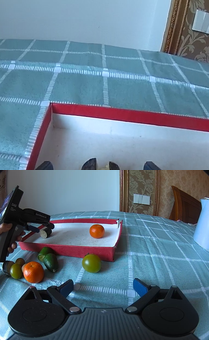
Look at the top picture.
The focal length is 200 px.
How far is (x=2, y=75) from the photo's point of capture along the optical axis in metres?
0.338

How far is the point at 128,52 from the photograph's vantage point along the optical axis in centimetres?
51.0

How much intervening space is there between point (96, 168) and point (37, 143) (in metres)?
0.061

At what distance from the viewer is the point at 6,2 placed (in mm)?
600

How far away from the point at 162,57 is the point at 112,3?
1.044 ft

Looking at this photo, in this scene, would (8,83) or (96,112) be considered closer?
(96,112)

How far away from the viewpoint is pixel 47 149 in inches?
7.87

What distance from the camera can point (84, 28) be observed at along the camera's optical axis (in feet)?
2.410

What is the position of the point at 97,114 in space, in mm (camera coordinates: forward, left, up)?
(233, 8, -34)

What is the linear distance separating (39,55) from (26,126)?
23.0 cm

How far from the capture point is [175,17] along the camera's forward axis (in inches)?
27.98

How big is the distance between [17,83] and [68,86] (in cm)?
8.8

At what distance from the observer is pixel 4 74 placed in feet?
1.121

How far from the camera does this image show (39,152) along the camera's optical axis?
178 millimetres

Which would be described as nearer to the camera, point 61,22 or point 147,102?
point 147,102

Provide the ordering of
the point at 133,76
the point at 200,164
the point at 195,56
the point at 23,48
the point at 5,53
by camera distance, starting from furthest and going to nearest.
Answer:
the point at 195,56, the point at 23,48, the point at 5,53, the point at 133,76, the point at 200,164

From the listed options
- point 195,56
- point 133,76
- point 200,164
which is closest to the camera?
point 200,164

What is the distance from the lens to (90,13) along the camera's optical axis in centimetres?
71.0

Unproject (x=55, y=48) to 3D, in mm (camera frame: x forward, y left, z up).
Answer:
(476, 117, 89)

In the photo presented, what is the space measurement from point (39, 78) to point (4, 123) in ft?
0.419

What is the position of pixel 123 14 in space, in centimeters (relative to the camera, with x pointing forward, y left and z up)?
(74.7, -7.1, 27.1)

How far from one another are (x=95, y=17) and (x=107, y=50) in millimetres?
272

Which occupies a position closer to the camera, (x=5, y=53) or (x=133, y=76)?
(x=133, y=76)
